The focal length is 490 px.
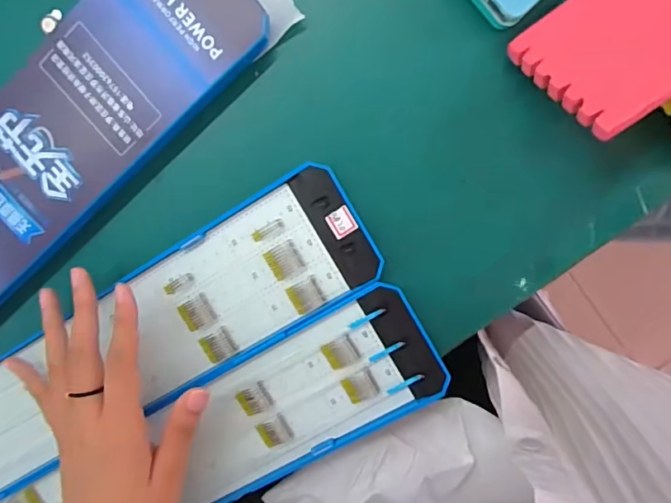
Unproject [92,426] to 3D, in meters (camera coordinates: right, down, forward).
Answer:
(-0.148, 0.107, 0.277)

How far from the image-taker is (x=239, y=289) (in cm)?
32.5

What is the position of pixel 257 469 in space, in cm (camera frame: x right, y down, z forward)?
(-5.8, 16.0, 34.1)

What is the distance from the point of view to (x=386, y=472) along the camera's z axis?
364 mm

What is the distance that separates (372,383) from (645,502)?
0.519ft

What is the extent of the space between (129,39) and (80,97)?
1.79 inches

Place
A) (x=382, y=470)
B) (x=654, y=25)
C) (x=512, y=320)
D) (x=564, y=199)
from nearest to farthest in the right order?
1. (x=654, y=25)
2. (x=564, y=199)
3. (x=382, y=470)
4. (x=512, y=320)

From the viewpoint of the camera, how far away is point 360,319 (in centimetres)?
32.3

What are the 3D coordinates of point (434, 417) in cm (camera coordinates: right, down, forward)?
(7.3, 12.7, 36.9)

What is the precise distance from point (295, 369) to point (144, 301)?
0.376 feet

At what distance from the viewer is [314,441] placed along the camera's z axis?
337mm

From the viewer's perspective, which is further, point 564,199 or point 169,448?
point 564,199

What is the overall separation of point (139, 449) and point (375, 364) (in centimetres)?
16.0

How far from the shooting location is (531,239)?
1.079 feet

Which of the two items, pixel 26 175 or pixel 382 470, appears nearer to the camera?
pixel 26 175

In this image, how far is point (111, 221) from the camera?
0.323 m

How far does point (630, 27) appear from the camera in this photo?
0.282 meters

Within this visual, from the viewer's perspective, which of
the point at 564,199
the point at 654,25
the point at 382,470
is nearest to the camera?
the point at 654,25

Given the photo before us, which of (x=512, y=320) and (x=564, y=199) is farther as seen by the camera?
(x=512, y=320)

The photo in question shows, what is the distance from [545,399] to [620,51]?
0.234 metres

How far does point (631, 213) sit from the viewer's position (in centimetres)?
32.2

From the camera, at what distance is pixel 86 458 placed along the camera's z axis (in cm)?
28.3

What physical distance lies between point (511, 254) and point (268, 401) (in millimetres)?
191
